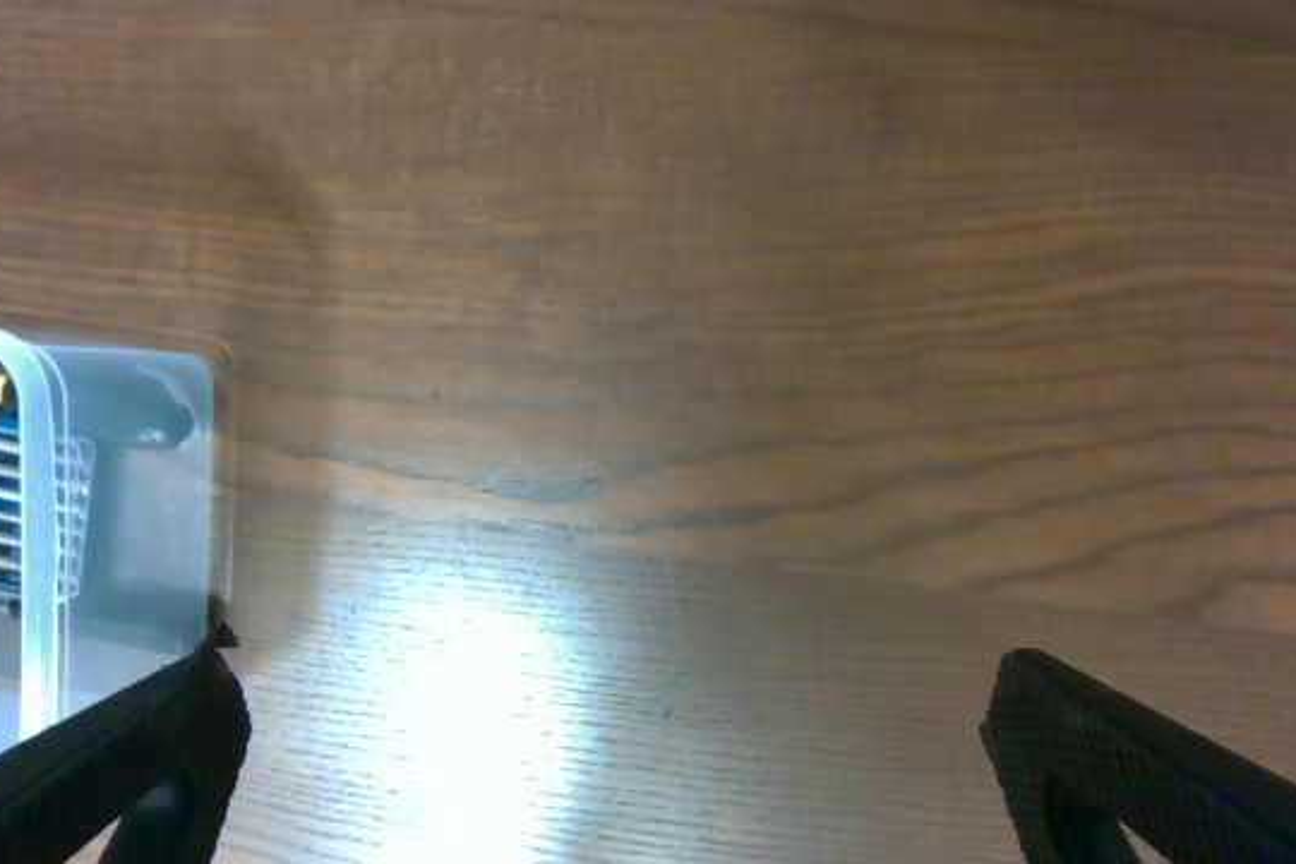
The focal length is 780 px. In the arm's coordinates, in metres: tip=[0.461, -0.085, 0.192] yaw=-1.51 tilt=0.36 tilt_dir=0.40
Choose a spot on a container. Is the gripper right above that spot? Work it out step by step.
Container: at (32, 454)
Spot straight below the gripper: (678, 471)
Gap right in the picture: about -0.182 m
Gap up in the picture: about 0.014 m
Picture right, in the arm's axes = (cos(yaw), sin(yaw)) = (cos(-1.51), sin(-1.51)) = (0.061, -0.998)
Picture up, in the arm's axes = (-sin(yaw), cos(yaw)) = (0.998, 0.061)
Move = gap right * picture right + gap up * picture up = -0.182 * (0.061, -0.998) + 0.014 * (0.998, 0.061) = (0.003, 0.182) m
New position = tip + move = (0.461, -0.085) + (0.003, 0.182) = (0.464, 0.097) m
Distance to move = sqrt(0.003^2 + 0.182^2) = 0.182 m
Lined up (within 0.02 m)? 0.182 >= 0.02, so no
